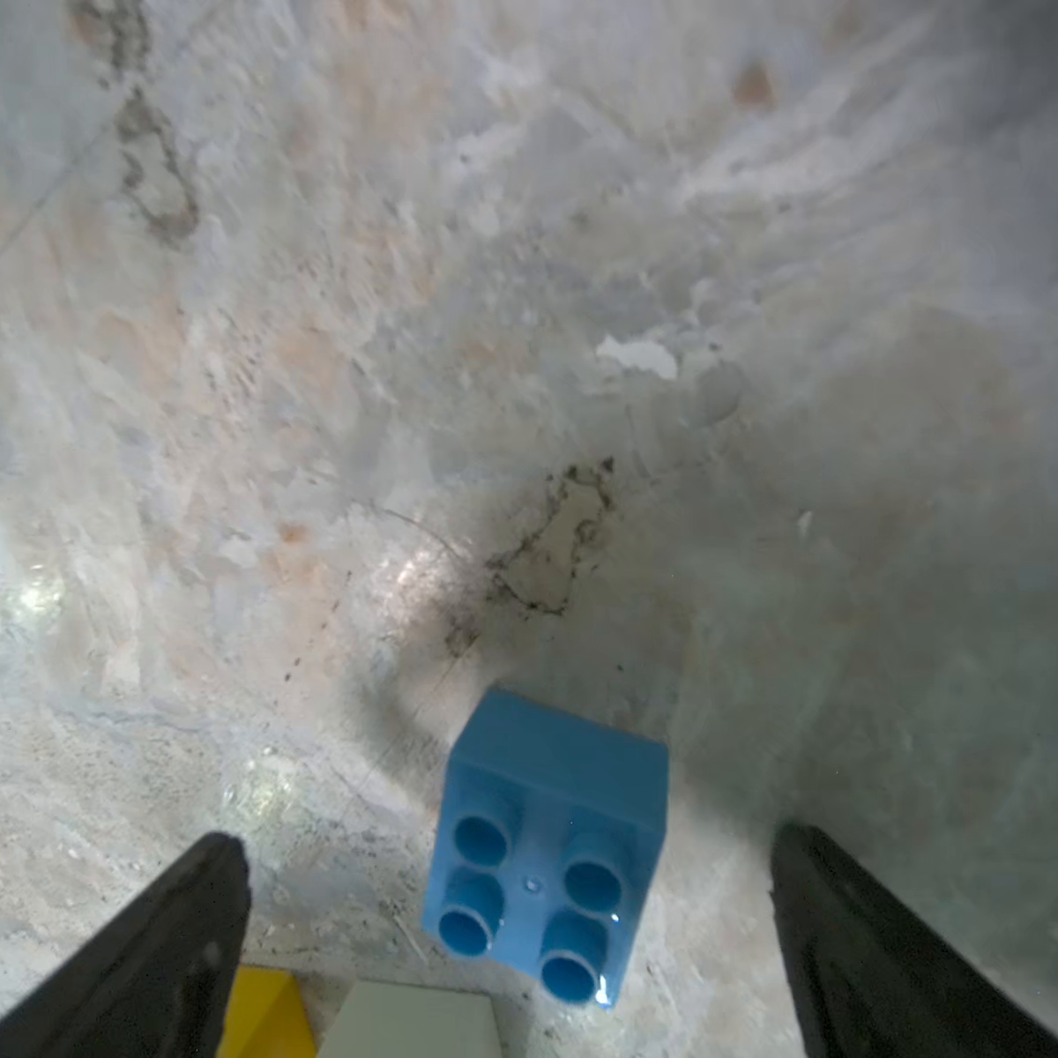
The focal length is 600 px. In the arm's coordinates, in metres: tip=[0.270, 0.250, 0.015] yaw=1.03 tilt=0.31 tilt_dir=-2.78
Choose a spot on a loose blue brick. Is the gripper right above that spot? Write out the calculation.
Loose blue brick: at (562, 760)
Going straight down, the gripper lands at: (501, 862)
Error right in the image ≈ 0.008 m
Error up in the image ≈ 0.018 m
Image right, in the arm's axes = (cos(yaw), sin(yaw)) = (cos(1.03), sin(1.03)) = (0.515, 0.857)
Image up, in the arm's axes = (-sin(yaw), cos(yaw)) = (-0.857, 0.515)
Move = error right · image right + error up · image up = 0.008 · (0.515, 0.857) + 0.018 · (-0.857, 0.515) = (-0.011, 0.016) m
New position = tip + move = (0.270, 0.250) + (-0.011, 0.016) = (0.259, 0.266) m
Distance to move = √((-0.011)² + 0.016²) = 0.019 m
Lined up (within 0.02 m)? 0.019 < 0.02, so yes
